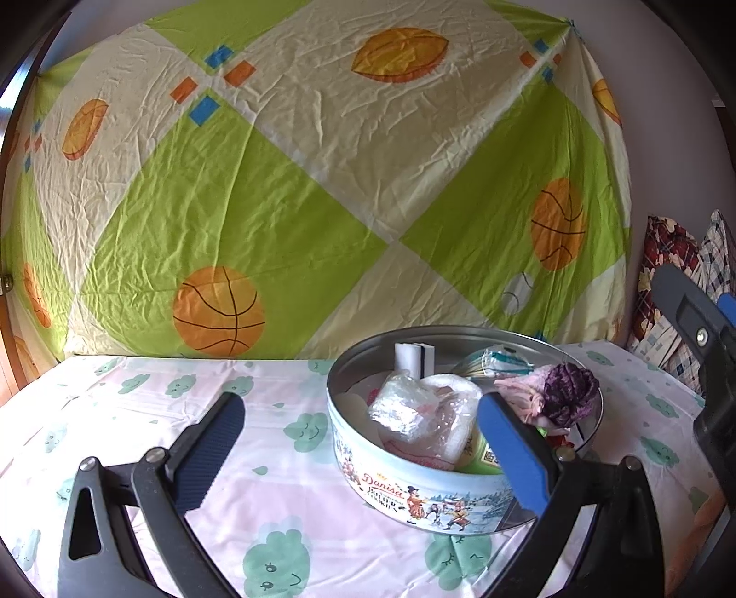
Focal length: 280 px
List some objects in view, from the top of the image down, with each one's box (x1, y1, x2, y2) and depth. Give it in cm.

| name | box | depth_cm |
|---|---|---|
| round cookie tin | [327, 326, 603, 535] | 14.5 |
| clear plastic wrapped item | [453, 345, 533, 381] | 25.0 |
| purple scrunchie | [542, 363, 599, 427] | 18.5 |
| pink fabric | [494, 365, 554, 423] | 21.8 |
| clear plastic wrapped item | [368, 374, 482, 471] | 18.7 |
| green packet | [454, 425, 547, 475] | 17.4 |

